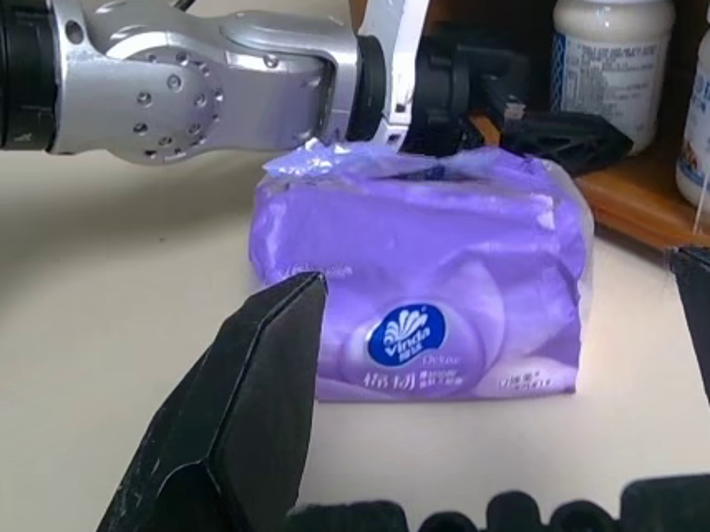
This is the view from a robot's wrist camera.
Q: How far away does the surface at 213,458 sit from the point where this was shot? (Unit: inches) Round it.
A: roughly 3 inches
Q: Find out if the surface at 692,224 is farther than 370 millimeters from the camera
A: no
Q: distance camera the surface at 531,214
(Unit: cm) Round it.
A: roughly 19 centimeters
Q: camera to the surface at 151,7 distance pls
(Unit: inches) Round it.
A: roughly 9 inches
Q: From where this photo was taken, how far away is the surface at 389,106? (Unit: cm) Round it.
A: roughly 24 centimeters
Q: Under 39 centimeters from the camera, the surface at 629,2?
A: yes
